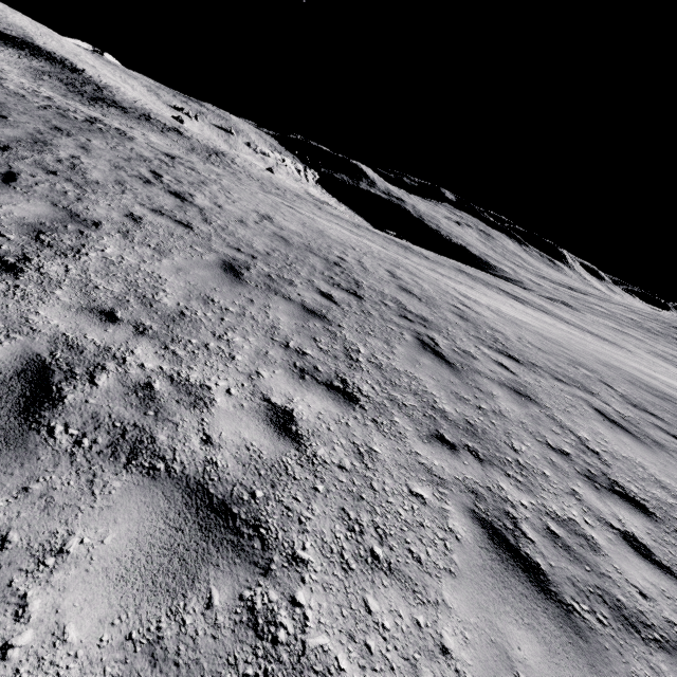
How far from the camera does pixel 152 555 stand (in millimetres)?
1893

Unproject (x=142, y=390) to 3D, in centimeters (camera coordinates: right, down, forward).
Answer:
(-171, 46, 295)

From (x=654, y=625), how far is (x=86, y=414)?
4.87 metres

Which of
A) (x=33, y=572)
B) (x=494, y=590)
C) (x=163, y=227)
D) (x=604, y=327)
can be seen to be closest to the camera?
(x=33, y=572)

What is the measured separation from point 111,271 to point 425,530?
192 inches

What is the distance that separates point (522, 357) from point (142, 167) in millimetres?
12682

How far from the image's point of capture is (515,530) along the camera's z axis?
10.5ft

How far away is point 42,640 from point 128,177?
10.6 m

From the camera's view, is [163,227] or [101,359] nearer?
[101,359]

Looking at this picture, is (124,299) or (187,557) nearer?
(187,557)

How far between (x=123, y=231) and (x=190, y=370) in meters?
4.01

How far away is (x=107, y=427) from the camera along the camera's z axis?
8.19 feet

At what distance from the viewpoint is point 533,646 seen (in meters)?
2.26

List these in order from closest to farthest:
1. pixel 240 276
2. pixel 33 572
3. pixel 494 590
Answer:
pixel 33 572 → pixel 494 590 → pixel 240 276

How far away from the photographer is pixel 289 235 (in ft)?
35.3

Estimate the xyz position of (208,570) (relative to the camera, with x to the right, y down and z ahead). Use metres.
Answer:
(-0.74, 1.33, 1.93)

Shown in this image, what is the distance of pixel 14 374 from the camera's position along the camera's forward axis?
8.51 feet

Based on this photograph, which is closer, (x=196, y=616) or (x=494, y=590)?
(x=196, y=616)

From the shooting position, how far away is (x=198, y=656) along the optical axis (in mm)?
1603

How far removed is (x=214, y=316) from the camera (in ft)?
15.0

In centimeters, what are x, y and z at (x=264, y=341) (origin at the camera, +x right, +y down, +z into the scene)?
(-98, 4, 453)

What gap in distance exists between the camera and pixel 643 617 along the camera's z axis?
2852mm

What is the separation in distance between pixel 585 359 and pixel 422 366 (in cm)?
945
